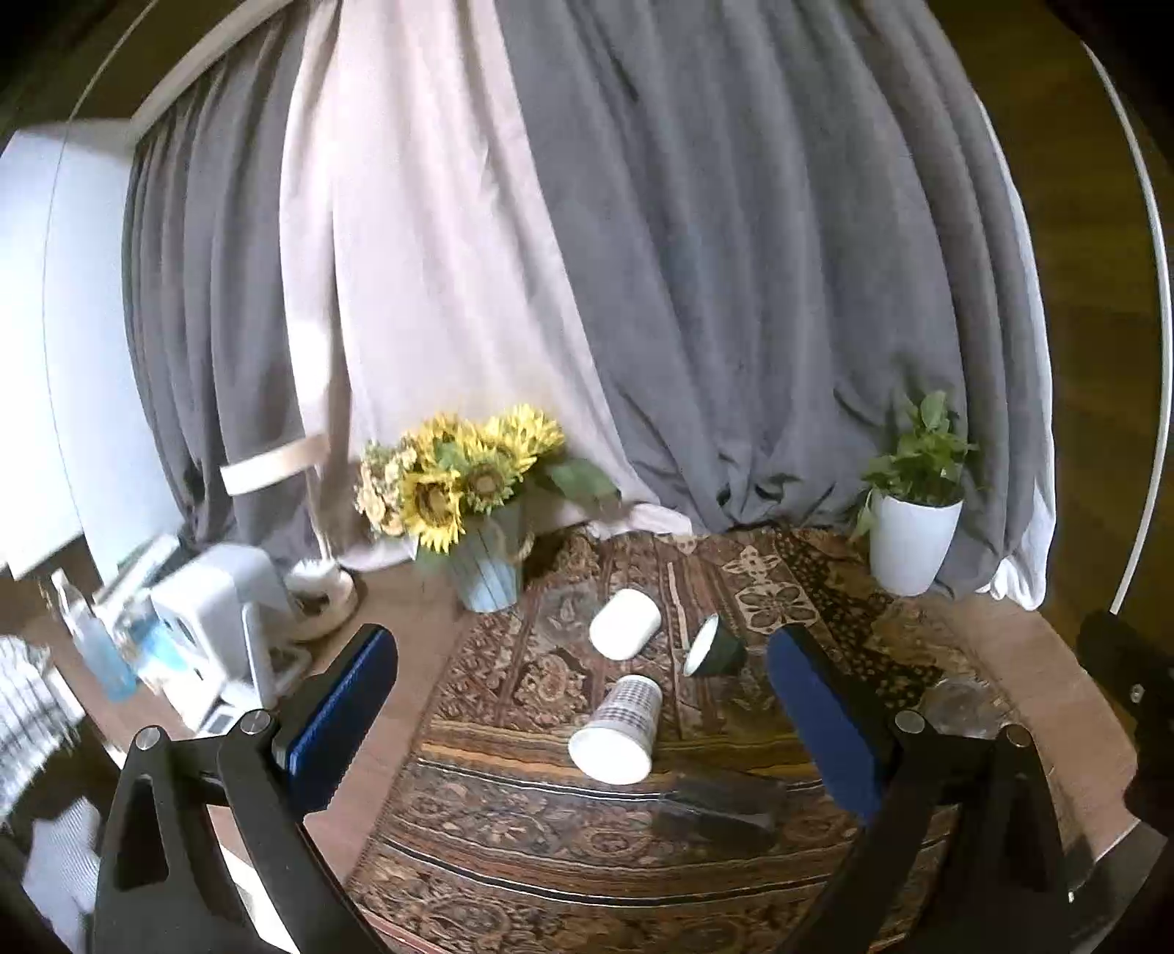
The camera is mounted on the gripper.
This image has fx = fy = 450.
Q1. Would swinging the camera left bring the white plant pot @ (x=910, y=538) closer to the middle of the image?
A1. No

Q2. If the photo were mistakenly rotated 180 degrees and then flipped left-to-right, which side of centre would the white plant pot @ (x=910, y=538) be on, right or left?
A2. Right

